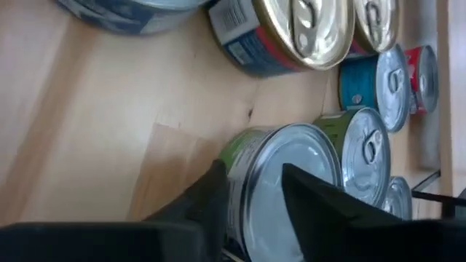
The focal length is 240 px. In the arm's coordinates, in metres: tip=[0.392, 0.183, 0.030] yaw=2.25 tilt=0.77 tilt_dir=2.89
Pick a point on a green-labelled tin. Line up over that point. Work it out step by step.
Green-labelled tin: pixel (268, 193)
Going straight down, the gripper lands at: (257, 173)
Offset right in the picture ≈ 0.007 m
Offset up in the picture ≈ -0.010 m
Picture right, in the arm's axes = (cos(yaw), sin(yaw)) = (cos(2.25), sin(2.25)) = (-0.628, 0.778)
Picture up, in the arm's axes = (-sin(yaw), cos(yaw)) = (-0.778, -0.628)
Move = offset right × picture right + offset up × picture up = 0.007 × (-0.628, 0.778) + (-0.010) × (-0.778, -0.628) = (0.003, 0.012) m
Target = tip + move = (0.392, 0.183) + (0.003, 0.012) = (0.395, 0.195) m
Distance to move = √(0.003² + 0.012²) = 0.012 m
Lined up before the move (within 0.02 m)? 0.012 < 0.02, so yes
